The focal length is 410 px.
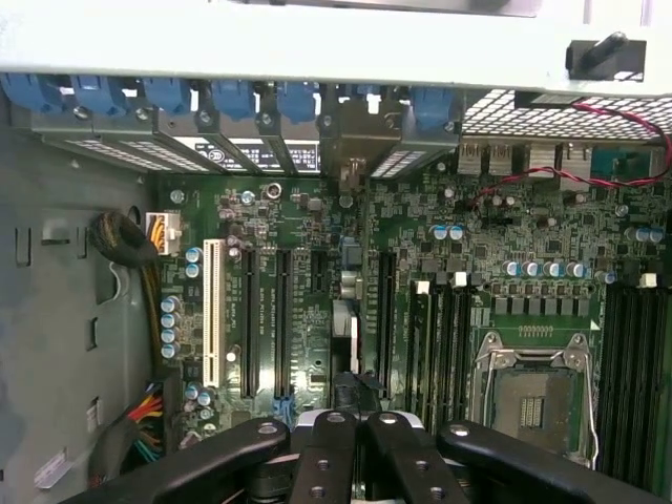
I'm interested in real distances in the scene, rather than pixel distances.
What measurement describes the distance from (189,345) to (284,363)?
5.8 centimetres

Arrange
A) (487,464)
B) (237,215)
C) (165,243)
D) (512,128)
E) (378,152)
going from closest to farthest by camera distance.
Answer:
1. (487,464)
2. (378,152)
3. (512,128)
4. (165,243)
5. (237,215)

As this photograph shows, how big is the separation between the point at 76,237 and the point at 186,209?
0.248 ft

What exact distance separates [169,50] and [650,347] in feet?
1.007

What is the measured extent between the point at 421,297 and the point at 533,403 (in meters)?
0.106

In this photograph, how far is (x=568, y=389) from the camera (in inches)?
10.15

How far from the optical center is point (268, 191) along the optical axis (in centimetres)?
24.6

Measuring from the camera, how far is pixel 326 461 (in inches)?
3.33

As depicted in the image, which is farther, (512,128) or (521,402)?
(521,402)

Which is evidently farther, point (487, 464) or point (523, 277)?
point (523, 277)

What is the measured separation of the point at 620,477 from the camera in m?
0.263

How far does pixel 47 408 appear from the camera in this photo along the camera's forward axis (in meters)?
0.160

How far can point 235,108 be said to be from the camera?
0.418 ft

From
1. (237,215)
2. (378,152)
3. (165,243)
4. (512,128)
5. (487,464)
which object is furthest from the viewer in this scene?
(237,215)

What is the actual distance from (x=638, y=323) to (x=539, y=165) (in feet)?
0.413

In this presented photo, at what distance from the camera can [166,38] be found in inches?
3.71

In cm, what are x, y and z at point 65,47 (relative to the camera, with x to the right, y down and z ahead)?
(-6.2, -4.8, 9.4)

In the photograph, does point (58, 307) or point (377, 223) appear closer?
point (58, 307)

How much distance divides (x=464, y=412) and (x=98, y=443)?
0.203m

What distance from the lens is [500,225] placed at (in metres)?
0.248

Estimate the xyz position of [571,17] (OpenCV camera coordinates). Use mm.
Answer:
(153, -155, 264)

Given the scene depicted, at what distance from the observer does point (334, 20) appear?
0.313 ft

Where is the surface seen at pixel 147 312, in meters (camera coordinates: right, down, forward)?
(-0.112, 0.033, 0.245)
